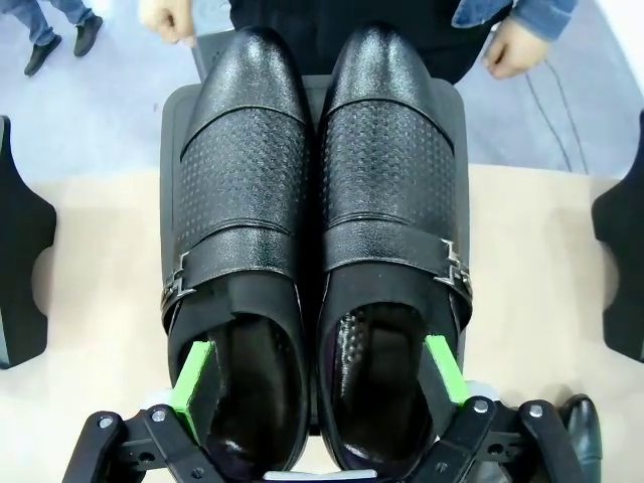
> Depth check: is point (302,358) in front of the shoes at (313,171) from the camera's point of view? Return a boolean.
true
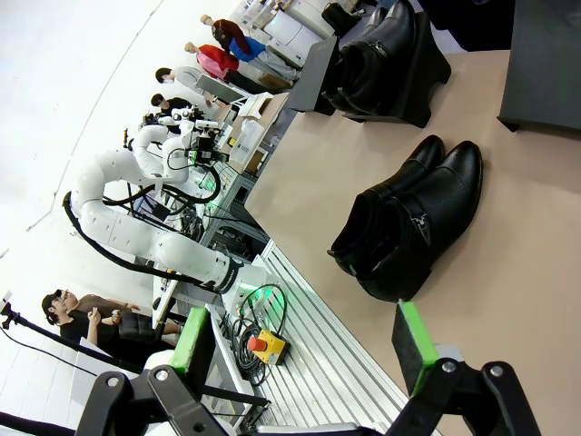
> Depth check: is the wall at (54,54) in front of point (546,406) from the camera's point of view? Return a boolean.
false
